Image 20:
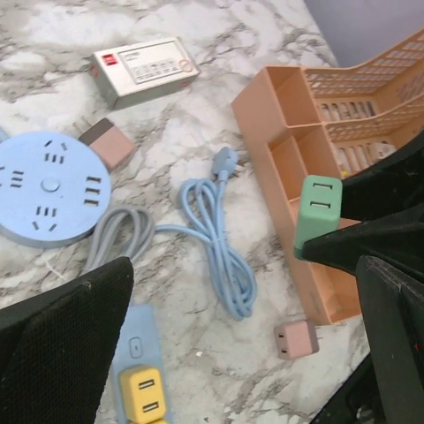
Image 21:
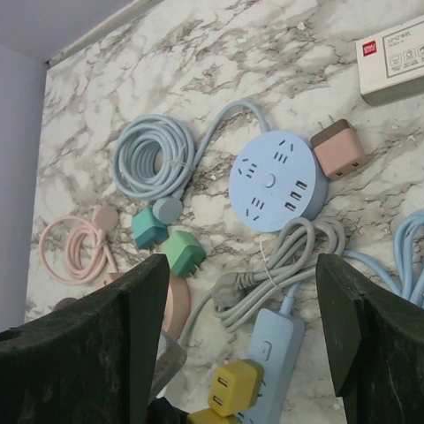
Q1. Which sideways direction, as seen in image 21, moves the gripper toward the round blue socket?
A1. right

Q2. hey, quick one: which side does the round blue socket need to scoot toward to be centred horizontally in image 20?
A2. right

